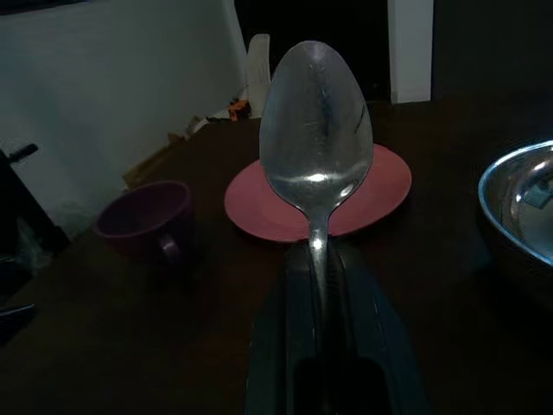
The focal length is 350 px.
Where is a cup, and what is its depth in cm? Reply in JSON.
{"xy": [158, 228], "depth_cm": 29.2}
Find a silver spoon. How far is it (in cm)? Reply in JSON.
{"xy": [315, 134], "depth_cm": 13.0}
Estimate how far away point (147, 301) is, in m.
0.32
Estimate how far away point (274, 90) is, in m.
0.14
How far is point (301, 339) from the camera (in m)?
0.07
